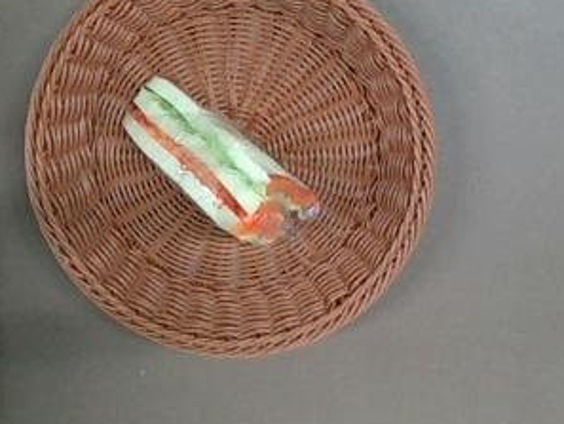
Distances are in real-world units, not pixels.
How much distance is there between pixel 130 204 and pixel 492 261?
0.294 meters

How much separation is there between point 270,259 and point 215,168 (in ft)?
0.434

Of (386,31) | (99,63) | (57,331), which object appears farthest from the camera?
(57,331)

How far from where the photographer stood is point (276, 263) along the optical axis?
58.5 cm

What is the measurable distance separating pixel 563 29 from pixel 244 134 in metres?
0.257

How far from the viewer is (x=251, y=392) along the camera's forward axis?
2.047 feet

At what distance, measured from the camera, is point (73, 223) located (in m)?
0.552

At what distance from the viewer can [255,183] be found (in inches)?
18.18

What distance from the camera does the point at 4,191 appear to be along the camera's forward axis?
59.2 cm

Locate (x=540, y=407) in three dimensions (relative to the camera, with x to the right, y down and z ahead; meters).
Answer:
(0.220, 0.166, 0.621)

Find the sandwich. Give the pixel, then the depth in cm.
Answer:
(221, 158), 47.8 cm

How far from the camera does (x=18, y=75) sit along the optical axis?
1.879ft

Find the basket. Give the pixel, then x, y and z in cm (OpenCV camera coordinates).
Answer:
[337,42], at (4.1, -12.5, 54.1)

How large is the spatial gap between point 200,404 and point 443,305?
0.220 metres

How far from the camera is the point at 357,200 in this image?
1.876ft

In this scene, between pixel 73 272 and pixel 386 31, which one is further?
pixel 73 272

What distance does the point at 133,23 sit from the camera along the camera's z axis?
53.2 centimetres

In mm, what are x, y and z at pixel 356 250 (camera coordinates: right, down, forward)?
(57, 29, 567)

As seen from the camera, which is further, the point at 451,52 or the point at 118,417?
the point at 118,417
